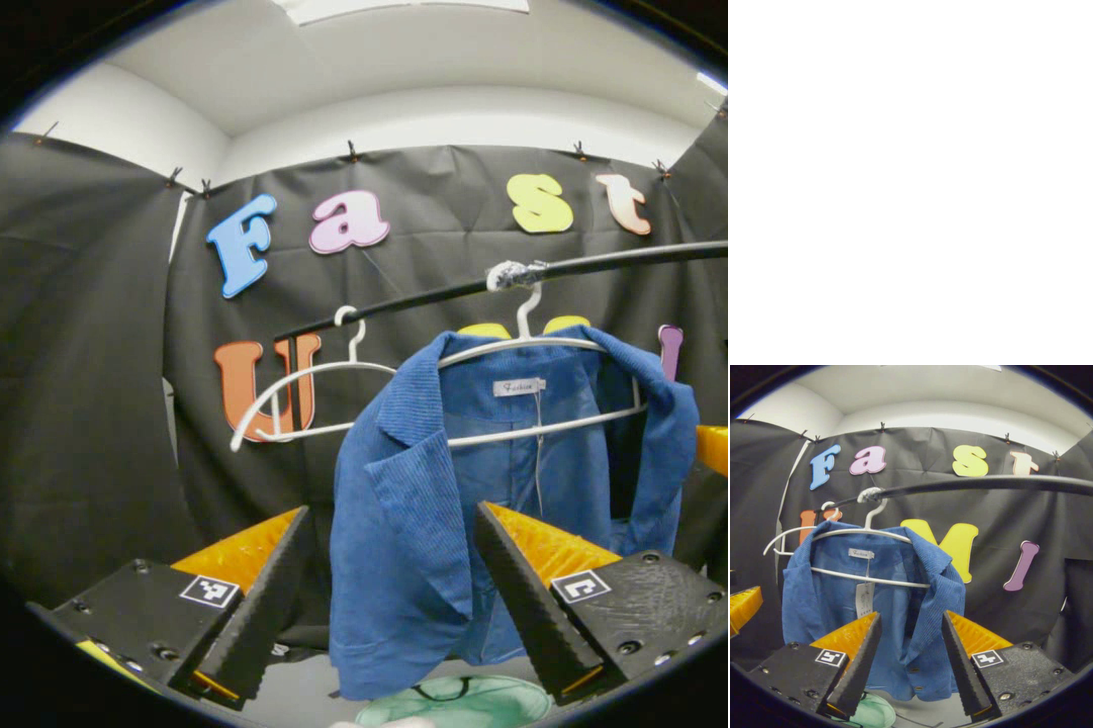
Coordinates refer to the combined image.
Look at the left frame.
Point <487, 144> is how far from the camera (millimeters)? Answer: That's 837 mm.
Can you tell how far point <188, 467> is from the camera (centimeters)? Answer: 80.0 cm or so.
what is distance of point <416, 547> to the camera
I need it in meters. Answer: Depth: 0.223 m.
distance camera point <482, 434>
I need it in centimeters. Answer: That's 27.7 cm.
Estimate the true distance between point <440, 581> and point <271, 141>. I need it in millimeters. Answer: About 2166 mm.
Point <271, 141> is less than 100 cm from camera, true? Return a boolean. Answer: False
